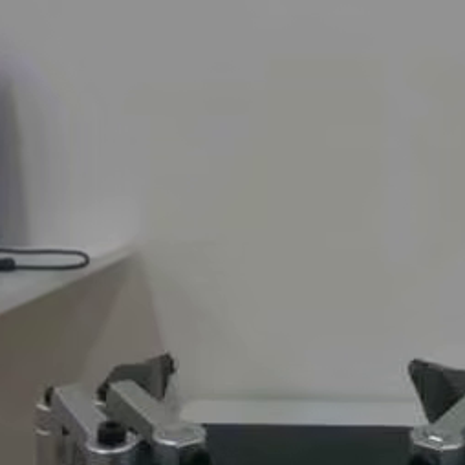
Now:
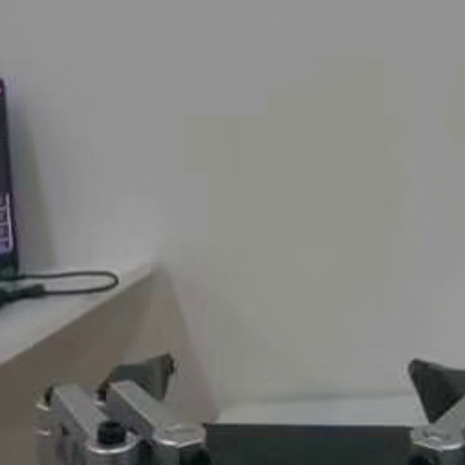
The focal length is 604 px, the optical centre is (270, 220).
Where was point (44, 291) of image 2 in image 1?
[15, 265]
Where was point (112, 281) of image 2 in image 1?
[83, 260]
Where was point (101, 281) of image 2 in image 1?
[73, 259]
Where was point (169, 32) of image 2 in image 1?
[163, 19]
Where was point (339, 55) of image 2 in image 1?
[329, 57]
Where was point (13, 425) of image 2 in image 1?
out of view
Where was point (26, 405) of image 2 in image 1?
out of view
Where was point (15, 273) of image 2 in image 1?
out of view
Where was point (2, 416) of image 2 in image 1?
out of view
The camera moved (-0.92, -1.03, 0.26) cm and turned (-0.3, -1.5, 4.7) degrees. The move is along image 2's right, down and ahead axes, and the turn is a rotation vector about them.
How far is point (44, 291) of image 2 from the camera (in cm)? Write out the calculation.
Same point in image 1: (15, 265)
Lens distortion: small
With the camera's turn undone = (15, 265) rotated by (0.3, 1.5, -4.7) degrees = (38, 281)
Parallax in y = 281 - 291 = -10 px
Pixels from centre = 281 - 220 = 61 px
Depth = (focal length × move down - pixels from centre × move ahead) / parallax = (604 × (-1.03) - 61 × 0.26) / (-10) = (-622.12 - 15.86) / (-10) = -637.98 / (-10) = 63.8 cm
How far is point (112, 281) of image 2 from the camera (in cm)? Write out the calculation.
Same point in image 1: (83, 260)
Lens distortion: small
With the camera's turn undone = (83, 260) rotated by (0.3, 1.5, -4.7) degrees = (104, 271)
Parallax in y = 271 - 281 = -10 px
Pixels from centre = 271 - 220 = 51 px
Depth = (focal length × move down - pixels from centre × move ahead) / parallax = (604 × (-1.03) - 51 × 0.26) / (-10) = (-622.12 - 13.26) / (-10) = -635.38 / (-10) = 63.5 cm
